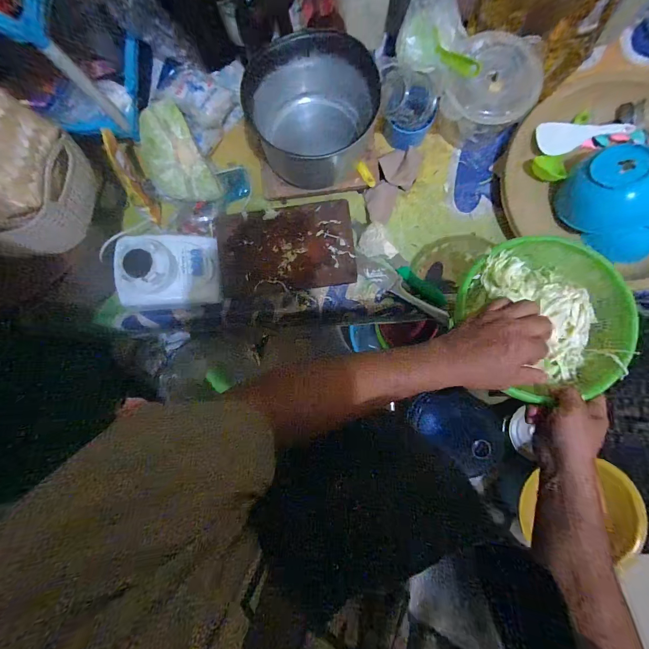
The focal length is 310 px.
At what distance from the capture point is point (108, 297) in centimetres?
65.5

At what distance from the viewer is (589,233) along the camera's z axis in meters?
0.613

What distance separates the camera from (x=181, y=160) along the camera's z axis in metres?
0.589

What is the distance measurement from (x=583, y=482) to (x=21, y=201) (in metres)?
0.799

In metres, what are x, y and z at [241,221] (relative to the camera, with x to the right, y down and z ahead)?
(-0.171, -0.213, 0.646)

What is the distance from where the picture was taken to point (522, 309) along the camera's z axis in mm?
358

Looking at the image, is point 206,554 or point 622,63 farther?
point 622,63

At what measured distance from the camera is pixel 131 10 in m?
0.601

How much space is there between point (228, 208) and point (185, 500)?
1.840ft

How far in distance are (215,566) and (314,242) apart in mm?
524

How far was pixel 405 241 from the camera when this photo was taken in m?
0.671

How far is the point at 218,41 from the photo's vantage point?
2.262 ft

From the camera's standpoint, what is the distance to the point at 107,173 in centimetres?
64.8

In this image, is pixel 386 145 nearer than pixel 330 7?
No

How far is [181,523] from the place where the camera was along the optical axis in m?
0.254

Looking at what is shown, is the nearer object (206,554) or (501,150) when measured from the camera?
(206,554)

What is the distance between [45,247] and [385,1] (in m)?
0.743

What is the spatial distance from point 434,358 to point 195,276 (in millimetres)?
502

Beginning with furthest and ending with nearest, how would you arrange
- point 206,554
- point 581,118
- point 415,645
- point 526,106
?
point 581,118
point 526,106
point 206,554
point 415,645

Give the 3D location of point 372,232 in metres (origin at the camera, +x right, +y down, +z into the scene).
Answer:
(0.094, -0.182, 0.620)

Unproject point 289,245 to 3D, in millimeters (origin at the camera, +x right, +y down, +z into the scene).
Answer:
(-72, -161, 637)

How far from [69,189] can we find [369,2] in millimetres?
634

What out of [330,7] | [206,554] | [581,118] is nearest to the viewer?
[206,554]
